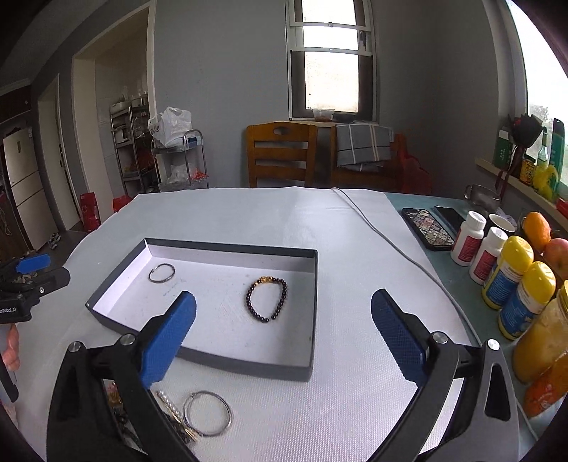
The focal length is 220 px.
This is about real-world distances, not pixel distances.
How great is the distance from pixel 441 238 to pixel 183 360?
47.3cm

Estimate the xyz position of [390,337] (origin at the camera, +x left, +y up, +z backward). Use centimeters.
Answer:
(-4.8, -4.6, -8.0)

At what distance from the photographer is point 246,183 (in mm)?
1399

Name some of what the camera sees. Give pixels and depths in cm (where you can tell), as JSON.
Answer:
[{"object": "pearl clip", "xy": [169, 403], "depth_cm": 14.4}, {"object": "grey cable", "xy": [393, 245]}, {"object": "silver ring bangle", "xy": [207, 414]}, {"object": "shallow grey box", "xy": [311, 319]}, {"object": "dark bead bracelet", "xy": [266, 299]}, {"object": "thin silver bangle", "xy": [162, 273]}]

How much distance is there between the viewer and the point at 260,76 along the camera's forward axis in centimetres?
103.3

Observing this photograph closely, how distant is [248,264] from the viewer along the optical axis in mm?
320

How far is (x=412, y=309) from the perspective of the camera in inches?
9.40

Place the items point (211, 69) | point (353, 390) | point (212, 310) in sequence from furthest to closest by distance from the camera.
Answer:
point (211, 69) > point (212, 310) > point (353, 390)

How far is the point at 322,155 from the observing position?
1135mm

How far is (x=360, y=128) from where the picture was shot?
99.1 centimetres

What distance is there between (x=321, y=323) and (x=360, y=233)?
21.7cm

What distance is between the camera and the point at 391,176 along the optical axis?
104.3 centimetres

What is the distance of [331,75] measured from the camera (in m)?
1.06

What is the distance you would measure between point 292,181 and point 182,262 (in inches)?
39.80

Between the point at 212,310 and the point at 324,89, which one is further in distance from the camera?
the point at 324,89

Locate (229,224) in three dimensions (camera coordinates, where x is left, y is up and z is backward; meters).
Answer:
(0.107, 0.018, -0.442)

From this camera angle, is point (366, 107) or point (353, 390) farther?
point (366, 107)

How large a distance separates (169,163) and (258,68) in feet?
2.74
